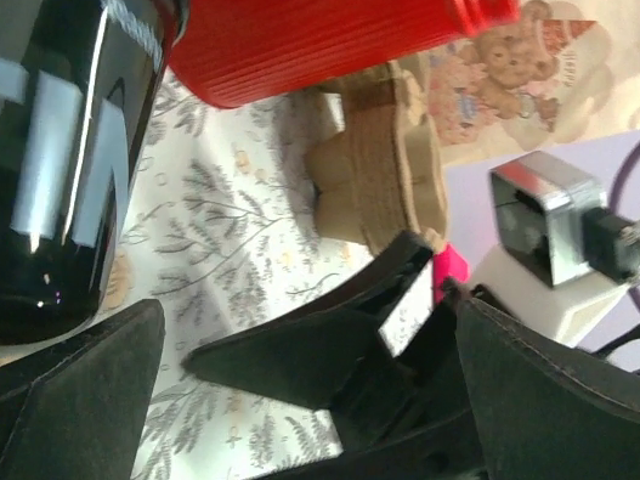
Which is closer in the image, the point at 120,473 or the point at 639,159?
the point at 120,473

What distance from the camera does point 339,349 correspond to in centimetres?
24.9

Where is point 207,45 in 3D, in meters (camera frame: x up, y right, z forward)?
(0.089, -0.052, 0.238)

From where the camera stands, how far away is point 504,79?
40.4 cm

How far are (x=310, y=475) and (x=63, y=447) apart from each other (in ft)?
0.313

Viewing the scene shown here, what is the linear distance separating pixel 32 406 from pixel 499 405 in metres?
0.091

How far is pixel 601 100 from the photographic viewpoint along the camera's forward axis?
389 mm

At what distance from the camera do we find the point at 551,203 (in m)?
0.185

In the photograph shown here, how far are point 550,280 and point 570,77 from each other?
0.828 ft

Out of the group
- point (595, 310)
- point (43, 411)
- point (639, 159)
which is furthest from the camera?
point (639, 159)

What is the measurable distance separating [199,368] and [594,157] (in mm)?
590

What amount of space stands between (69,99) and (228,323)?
0.572 feet

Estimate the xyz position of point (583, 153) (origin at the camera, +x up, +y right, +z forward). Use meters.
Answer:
(0.107, 0.327, 0.645)

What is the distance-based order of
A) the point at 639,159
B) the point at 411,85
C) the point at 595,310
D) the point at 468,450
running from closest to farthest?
the point at 468,450 → the point at 595,310 → the point at 411,85 → the point at 639,159

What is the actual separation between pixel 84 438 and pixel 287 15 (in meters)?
0.184

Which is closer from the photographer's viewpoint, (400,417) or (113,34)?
(113,34)

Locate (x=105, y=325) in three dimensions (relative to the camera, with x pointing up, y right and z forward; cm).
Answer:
(-1.9, -4.9, 11.9)

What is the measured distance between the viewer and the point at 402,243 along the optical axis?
0.826 feet

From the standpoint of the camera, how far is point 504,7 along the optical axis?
0.665ft

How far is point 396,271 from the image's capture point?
0.790 ft

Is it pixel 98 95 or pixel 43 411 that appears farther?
pixel 98 95

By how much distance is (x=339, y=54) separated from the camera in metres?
0.236

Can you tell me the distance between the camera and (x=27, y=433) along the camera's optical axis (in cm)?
7.8
